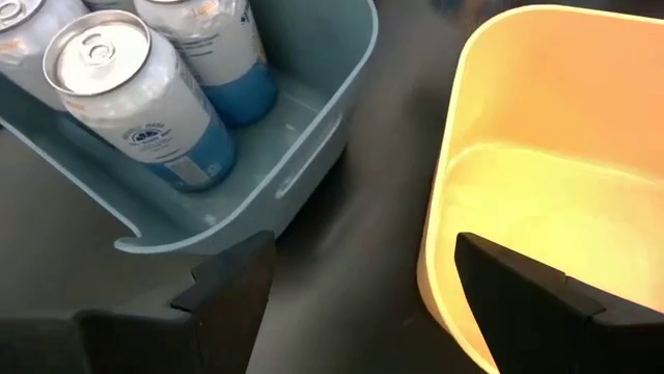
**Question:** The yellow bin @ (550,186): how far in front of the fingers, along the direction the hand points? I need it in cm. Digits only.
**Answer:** 15.2

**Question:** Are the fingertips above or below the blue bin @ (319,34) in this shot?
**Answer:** below

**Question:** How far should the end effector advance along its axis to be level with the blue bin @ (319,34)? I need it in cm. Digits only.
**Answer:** 15.9

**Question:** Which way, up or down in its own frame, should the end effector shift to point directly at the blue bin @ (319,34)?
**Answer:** up

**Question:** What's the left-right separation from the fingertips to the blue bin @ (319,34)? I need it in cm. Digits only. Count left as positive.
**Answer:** 2.2

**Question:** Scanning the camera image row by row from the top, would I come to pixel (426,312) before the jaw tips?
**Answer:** no

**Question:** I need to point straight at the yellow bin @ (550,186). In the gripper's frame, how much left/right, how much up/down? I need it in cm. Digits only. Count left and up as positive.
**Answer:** [-15.9, -3.1]

